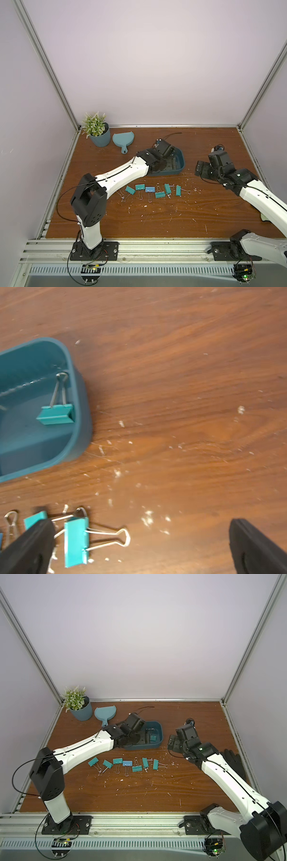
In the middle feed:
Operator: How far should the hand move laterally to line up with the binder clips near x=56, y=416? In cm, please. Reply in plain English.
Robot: Centering the tool tip on the binder clips near x=56, y=416 calls for a sideways translation of 11.7 centimeters left.
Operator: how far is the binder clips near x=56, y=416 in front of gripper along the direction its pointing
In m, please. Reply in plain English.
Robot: Only counting the approach direction, the binder clips near x=56, y=416 is forward of the fingertip plane by 0.200 meters.
